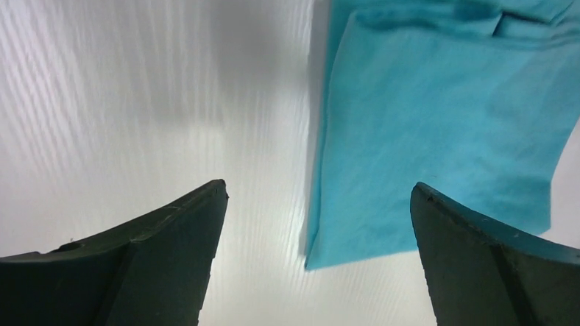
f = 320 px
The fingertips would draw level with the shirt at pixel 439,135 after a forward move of 2.8 inches.
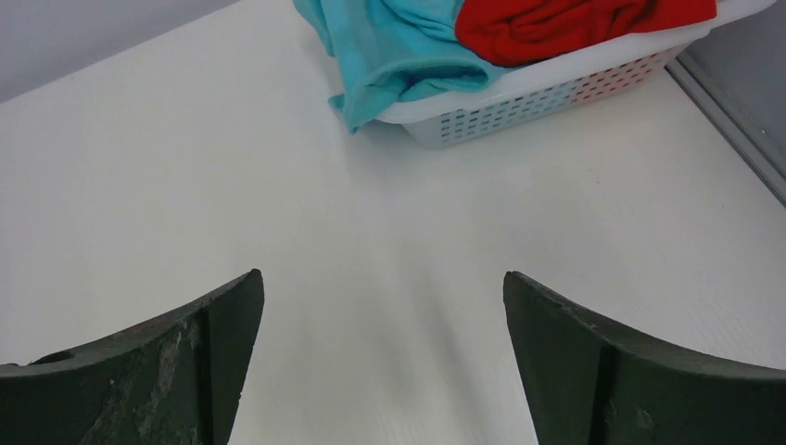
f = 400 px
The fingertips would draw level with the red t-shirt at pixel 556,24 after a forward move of 7.9 inches.
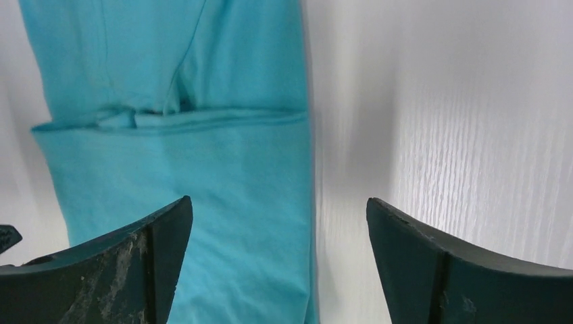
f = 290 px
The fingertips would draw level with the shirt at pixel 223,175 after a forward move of 2.0 inches.
